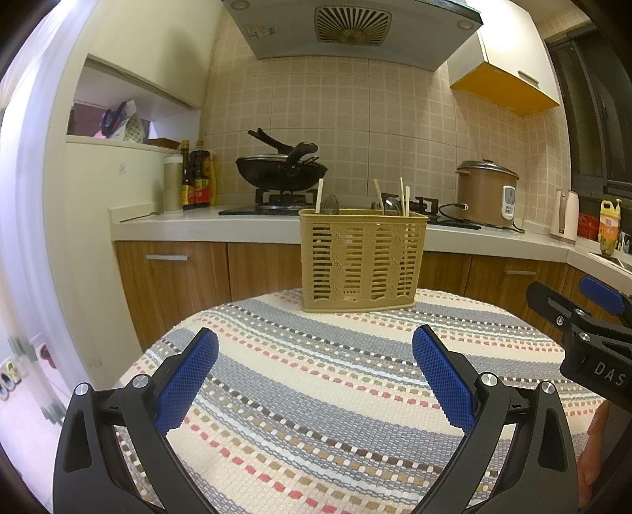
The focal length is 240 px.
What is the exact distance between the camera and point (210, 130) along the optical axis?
976 mm

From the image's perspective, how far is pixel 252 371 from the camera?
23.7 cm

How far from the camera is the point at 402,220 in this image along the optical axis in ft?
1.062

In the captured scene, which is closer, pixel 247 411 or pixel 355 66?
pixel 247 411

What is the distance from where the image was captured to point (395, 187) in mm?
1032

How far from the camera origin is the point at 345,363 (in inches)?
9.90

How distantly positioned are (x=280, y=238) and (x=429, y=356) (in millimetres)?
442

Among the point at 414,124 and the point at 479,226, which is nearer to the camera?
the point at 479,226

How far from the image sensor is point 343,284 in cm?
35.0

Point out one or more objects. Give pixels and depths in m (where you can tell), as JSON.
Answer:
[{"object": "wok", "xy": [281, 172], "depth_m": 0.661}, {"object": "brown rice cooker", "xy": [486, 194], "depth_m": 0.701}, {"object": "kettle", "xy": [566, 216]}, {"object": "kitchen counter", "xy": [205, 225], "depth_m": 0.505}, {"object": "tan slatted utensil basket", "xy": [362, 261], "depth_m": 0.338}, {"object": "striped cloth", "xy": [316, 395], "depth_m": 0.206}]

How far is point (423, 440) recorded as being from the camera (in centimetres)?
14.6

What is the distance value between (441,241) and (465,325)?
239 millimetres

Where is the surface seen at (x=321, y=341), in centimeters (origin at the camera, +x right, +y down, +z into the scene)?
(0.7, 9.9, 29.1)

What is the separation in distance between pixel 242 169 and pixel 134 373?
65.2 cm

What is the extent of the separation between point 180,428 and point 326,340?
0.661 feet

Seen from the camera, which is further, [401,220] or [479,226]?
[479,226]

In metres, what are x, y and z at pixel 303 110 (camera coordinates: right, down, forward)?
(-0.057, -0.683, 0.948)

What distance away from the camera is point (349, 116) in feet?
3.111
